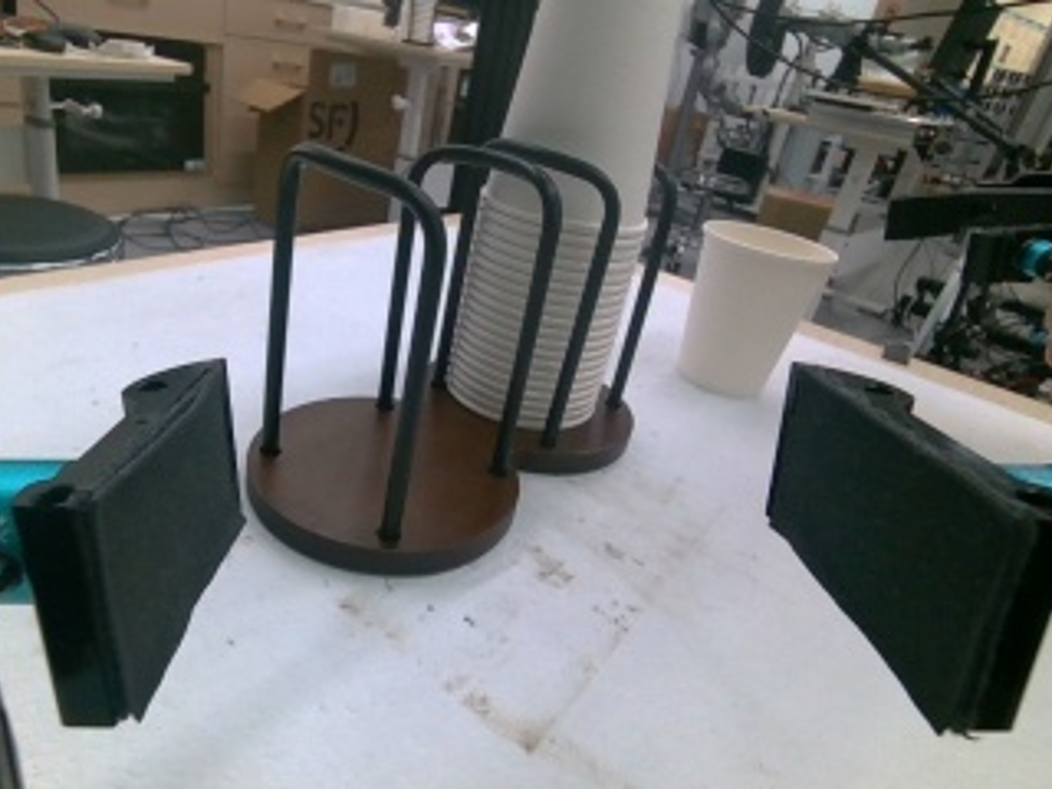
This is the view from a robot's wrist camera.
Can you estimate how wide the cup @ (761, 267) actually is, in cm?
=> 6.1 centimetres
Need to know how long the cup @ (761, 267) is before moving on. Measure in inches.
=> 4.4 inches
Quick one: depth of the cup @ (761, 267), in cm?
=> 39.7 centimetres
